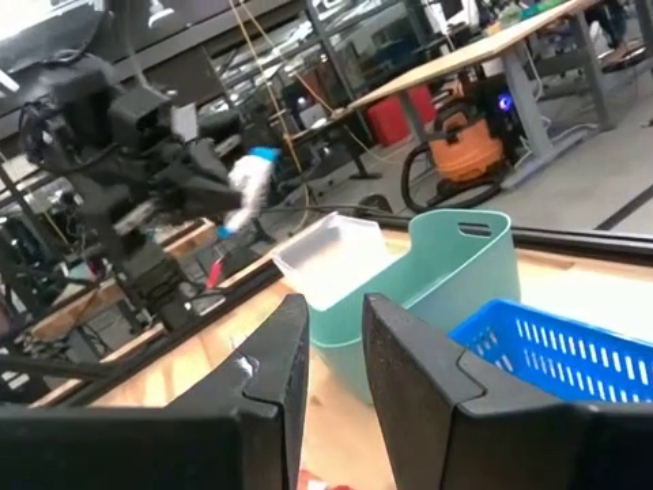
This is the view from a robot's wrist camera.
distance from the spot at pixel (493, 173) to the spot at pixel (597, 87) in metres?
0.79

Need depth of the spot at pixel (456, 38) from the camera. Give it in metres.
3.87

At what distance from the camera does the spot at pixel (423, 161) appear in metres?
4.05

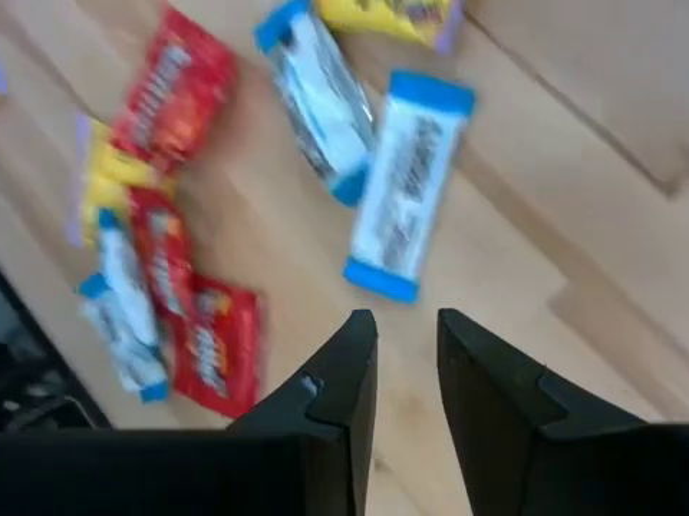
distance from the spot at pixel (71, 271) to the spot at pixel (238, 478) in metres?
0.36

Need depth of the spot at pixel (180, 218) from the camera. Give it in metres.
0.25

At what distance from the camera does the spot at pixel (238, 478) appear in metres?
0.04

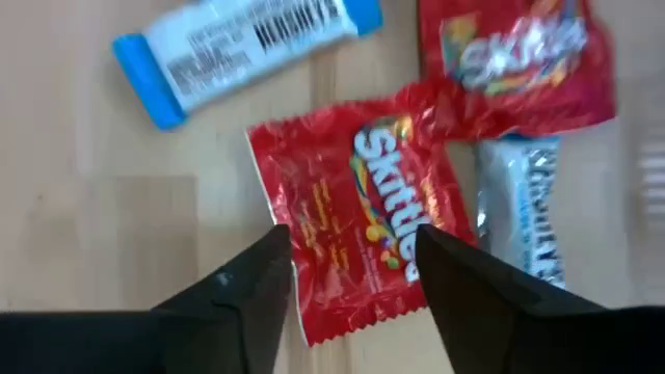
distance from the spot at pixel (141, 302) to the spot at pixel (236, 267) in metres?
0.07

Need depth of the spot at pixel (484, 16) from the camera. Give it in metres.
0.12

At what distance from the camera does the spot at pixel (193, 46) appear in metres?
0.12

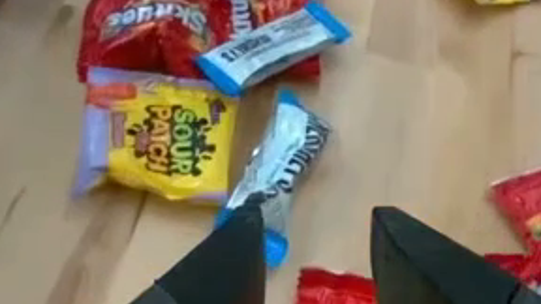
distance from the spot at pixel (121, 83) to the spot at pixel (175, 19) in metres?
0.04

Need depth of the spot at pixel (410, 164) from the camera. Give it in metres.
0.31

At what distance from the camera does the spot at pixel (121, 83) appear in metres?
0.30

